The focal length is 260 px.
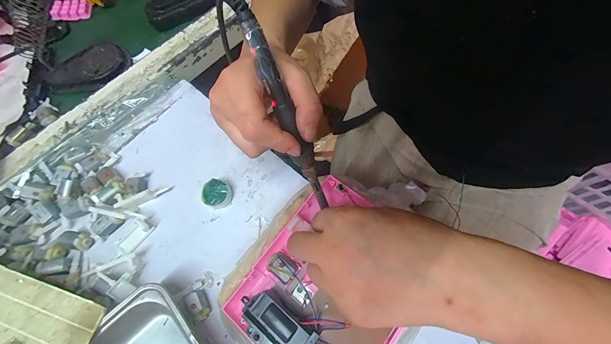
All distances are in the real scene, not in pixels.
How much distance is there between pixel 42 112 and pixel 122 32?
17.8cm

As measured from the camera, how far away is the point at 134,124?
0.354 metres

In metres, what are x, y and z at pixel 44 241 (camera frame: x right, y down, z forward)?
(-0.301, 0.081, 0.297)

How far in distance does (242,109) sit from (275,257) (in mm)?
136

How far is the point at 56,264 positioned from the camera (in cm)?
27.2

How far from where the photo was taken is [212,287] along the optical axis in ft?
0.901

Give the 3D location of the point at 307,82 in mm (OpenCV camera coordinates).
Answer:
(2, -70, 204)

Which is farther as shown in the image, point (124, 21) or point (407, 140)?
point (124, 21)

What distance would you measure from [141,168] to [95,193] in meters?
0.054

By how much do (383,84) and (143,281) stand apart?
1.396ft

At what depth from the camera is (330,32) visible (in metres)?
0.555

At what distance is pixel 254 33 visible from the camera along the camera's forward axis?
178 mm

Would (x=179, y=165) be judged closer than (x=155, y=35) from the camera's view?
Yes

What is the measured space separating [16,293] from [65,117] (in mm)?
219

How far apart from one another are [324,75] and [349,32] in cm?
10.3

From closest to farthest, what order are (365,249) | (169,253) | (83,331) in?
(365,249) < (83,331) < (169,253)

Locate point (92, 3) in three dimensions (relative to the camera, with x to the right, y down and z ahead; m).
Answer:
(-0.369, -0.293, 0.447)

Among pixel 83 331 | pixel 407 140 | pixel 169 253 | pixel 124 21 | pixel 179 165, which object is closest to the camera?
pixel 83 331

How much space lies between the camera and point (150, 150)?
345 millimetres

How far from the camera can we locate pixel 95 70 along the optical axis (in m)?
0.374

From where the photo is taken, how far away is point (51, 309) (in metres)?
0.236

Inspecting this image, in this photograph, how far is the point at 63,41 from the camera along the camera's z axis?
421 mm
